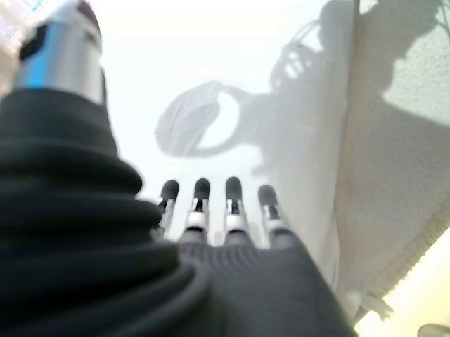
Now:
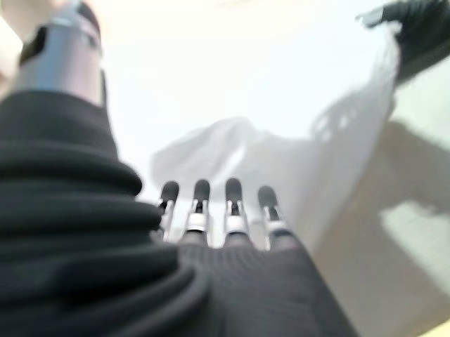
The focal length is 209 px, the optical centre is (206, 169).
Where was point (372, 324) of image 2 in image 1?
[434, 192]
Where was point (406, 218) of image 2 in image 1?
[425, 80]
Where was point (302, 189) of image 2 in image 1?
[309, 77]
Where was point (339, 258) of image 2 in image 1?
[375, 143]
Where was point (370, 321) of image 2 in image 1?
[432, 190]
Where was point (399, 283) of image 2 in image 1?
[444, 144]
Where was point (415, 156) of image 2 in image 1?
[408, 20]
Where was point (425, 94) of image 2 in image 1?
out of view
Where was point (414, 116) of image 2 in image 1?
out of view
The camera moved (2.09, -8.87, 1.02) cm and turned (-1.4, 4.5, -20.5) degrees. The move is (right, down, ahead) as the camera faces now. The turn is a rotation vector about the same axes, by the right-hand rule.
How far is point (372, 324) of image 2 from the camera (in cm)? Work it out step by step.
Match in image 1: (434, 192)
Lens distortion: small
Without the rotation = (434, 192) rotated by (1.4, -4.5, 20.5) degrees = (381, 255)
Disparity in y = 255 − 324 = -69 px
Pixels from centre = 255 − 169 = 86 px
Depth = (focal length × move down − pixels from centre × move ahead) ÷ disparity = (209 × (-8.87) − 86 × 1.02) ÷ (-69) = (-1853.83 − 87.72) ÷ (-69) = -1941.55 ÷ (-69) = 28.1 cm
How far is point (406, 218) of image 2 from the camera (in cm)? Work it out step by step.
Match in image 1: (425, 80)
Lens distortion: too large to triangulate
Estimated depth ≈ 28.8 cm
